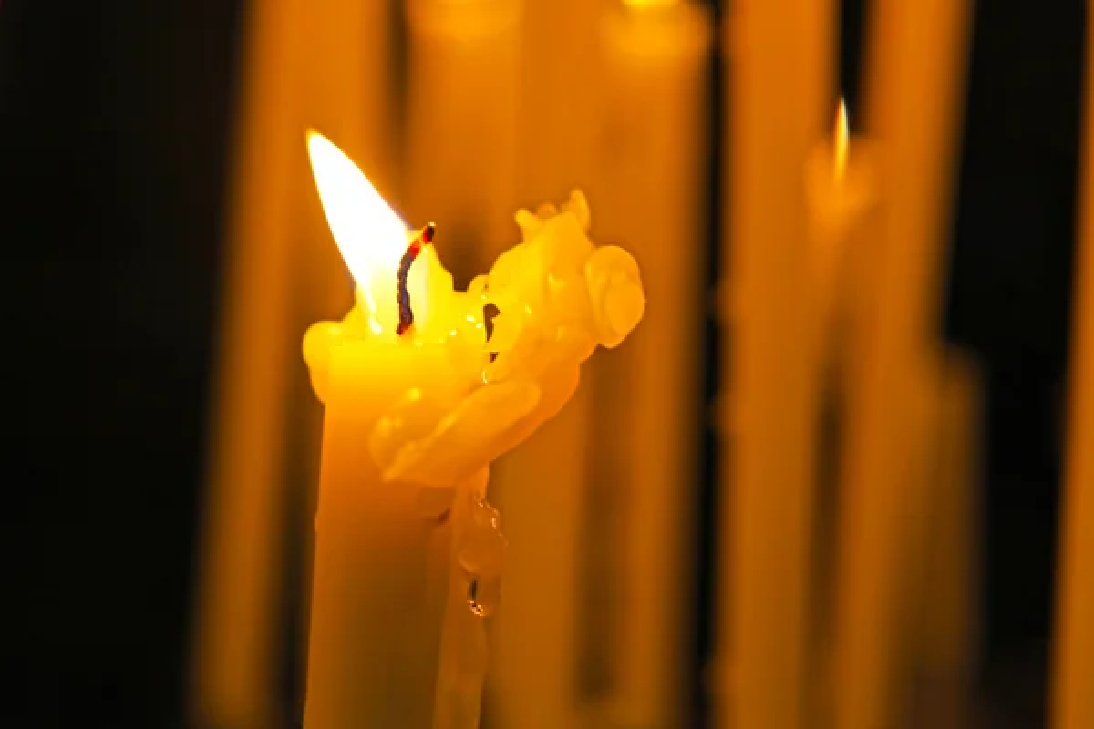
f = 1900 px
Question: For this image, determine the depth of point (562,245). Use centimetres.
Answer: Its depth is about 16.2 centimetres.

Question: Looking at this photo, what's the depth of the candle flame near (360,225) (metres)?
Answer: Estimated at 0.174 metres.

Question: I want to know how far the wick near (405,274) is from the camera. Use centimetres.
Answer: I'd say 16.4 centimetres.

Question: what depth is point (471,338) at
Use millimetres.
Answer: 165 millimetres or so.

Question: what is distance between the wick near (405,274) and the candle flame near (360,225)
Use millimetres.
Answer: The distance is about 12 millimetres.

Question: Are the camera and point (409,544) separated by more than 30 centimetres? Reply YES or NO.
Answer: NO

